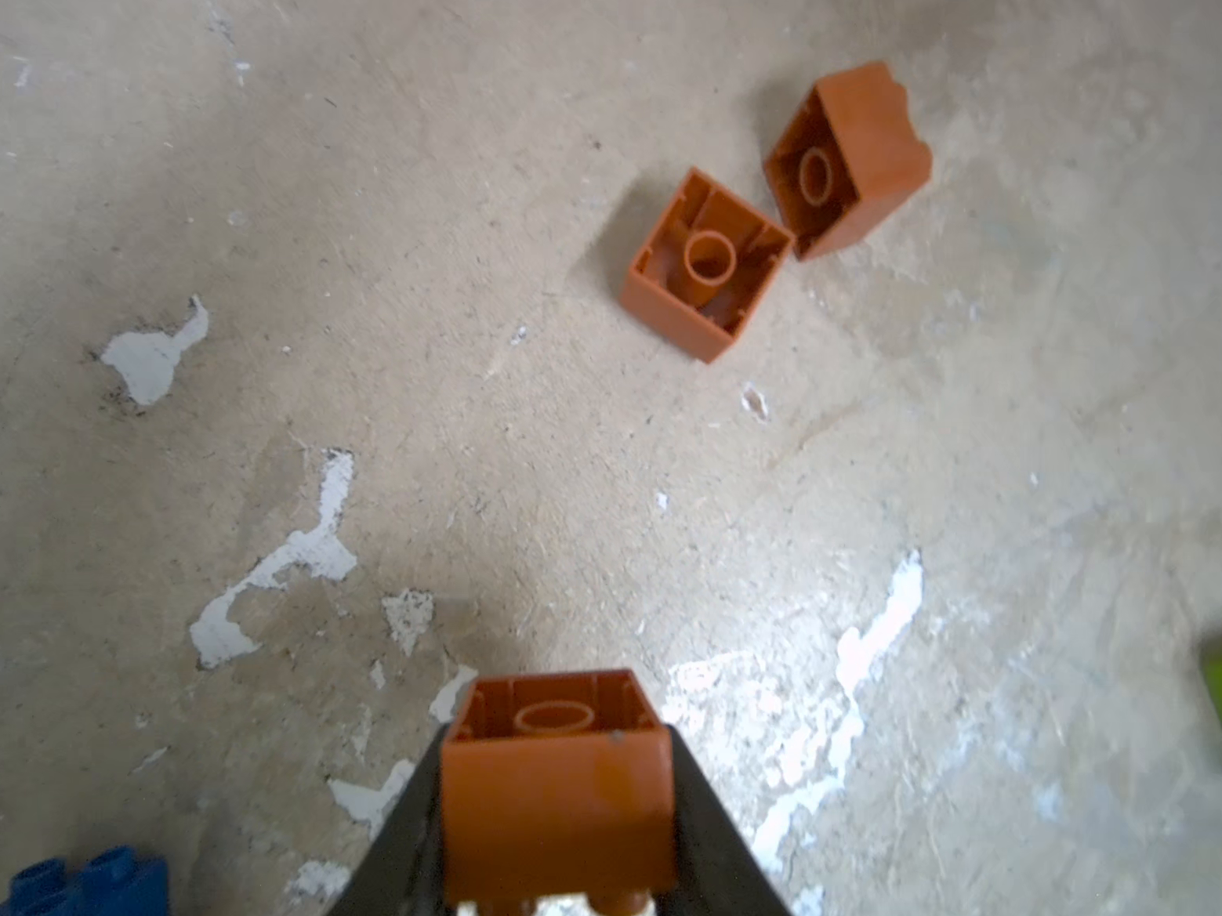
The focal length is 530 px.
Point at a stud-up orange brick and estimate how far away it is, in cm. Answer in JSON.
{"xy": [847, 163], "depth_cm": 12.8}
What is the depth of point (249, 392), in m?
0.146
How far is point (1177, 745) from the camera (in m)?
0.147
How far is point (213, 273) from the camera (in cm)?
14.9
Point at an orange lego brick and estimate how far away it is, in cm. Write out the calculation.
Pixel: (555, 754)
Opposite edges: (441, 804), (672, 792)
Size in the image = √((672 − 441)² + (804 − 792)²) = 231 px
Actual size ≈ 3.1 cm
Depth = focal length × actual size / size in the image = 530 × 3.1 / 231 = 7.1 cm
